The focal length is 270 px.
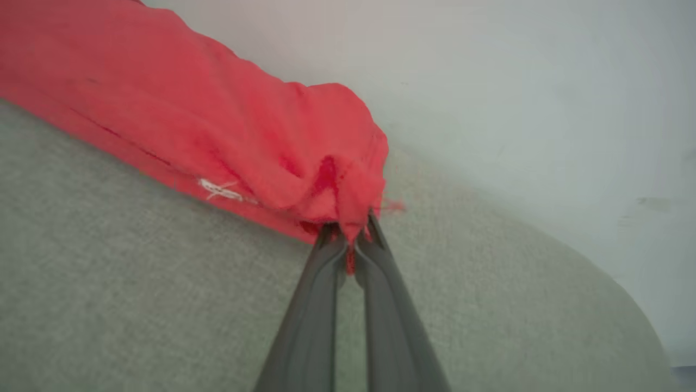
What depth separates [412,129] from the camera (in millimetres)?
383

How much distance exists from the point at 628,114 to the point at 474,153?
0.549 ft

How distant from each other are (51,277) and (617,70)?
0.458m

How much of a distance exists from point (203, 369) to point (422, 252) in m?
0.128

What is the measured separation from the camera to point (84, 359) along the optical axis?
8.9cm

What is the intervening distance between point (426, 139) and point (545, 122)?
5.69 inches

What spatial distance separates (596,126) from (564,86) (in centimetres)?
6.7

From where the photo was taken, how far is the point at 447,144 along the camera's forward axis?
38.3cm

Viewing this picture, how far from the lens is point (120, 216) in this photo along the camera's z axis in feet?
0.391

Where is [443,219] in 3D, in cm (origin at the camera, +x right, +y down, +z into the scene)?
(7.1, 1.9, 19.7)

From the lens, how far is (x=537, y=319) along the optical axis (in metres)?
0.172

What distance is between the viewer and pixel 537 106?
12.29 inches

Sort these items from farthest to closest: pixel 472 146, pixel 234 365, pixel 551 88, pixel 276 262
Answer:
pixel 472 146
pixel 551 88
pixel 276 262
pixel 234 365

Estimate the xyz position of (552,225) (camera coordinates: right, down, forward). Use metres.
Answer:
(0.328, 0.049, 0.418)

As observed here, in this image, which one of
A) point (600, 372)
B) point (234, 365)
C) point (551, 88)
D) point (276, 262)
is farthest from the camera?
point (551, 88)

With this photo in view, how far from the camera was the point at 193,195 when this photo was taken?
13.5 cm

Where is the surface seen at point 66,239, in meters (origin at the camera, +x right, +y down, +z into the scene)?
(-0.117, 0.019, 0.106)

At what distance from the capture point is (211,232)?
0.426 feet

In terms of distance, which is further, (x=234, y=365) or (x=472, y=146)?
(x=472, y=146)

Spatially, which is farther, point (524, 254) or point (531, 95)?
point (531, 95)

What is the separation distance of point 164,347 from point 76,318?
3.4 centimetres

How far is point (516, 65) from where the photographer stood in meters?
0.291
